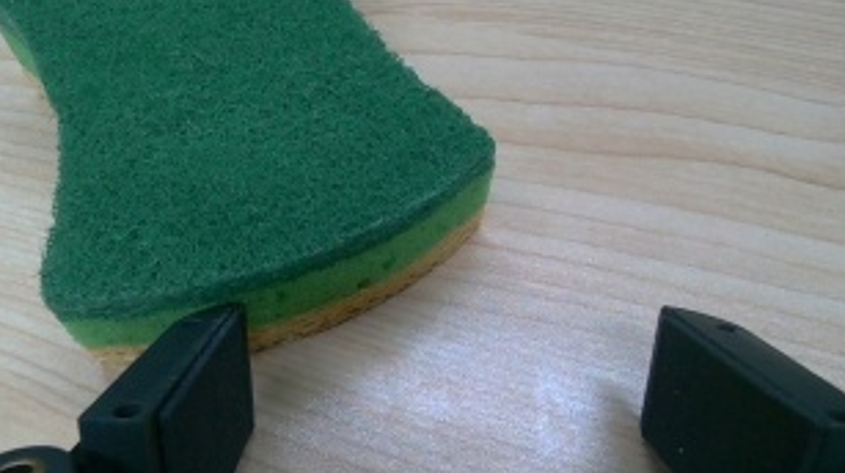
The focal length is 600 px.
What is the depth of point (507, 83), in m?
0.149
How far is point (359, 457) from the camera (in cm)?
10.4
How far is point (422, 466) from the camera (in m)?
0.103
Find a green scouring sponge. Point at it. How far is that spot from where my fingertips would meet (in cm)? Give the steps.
Where the fingertips would meet: pixel (445, 359), depth: about 11.2 cm
Green scouring sponge: pixel (276, 171), depth: about 10.0 cm
Forward = object depth - fingertip depth = 10.0 - 11.2 = -1.2 cm
Right of the fingertips: about -2.9 cm
Down from the fingertips: about -3.2 cm
Distance = sqrt(forward^2 + right^2 + down^2) = sqrt((-1.2)^2 + (-2.9)^2 + (-3.2)^2) = 4.5 cm
